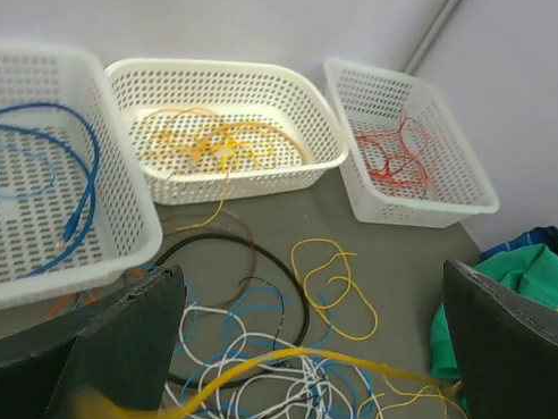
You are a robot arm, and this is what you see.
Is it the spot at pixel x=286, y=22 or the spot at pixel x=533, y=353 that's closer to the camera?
The spot at pixel x=533, y=353.

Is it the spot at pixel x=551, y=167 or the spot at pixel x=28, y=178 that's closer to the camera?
The spot at pixel x=28, y=178.

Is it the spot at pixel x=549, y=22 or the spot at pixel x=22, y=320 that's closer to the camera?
The spot at pixel x=22, y=320.

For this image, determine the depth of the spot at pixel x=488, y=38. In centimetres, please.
77.6 cm.

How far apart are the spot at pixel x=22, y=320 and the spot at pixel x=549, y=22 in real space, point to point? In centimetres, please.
84.4 cm.

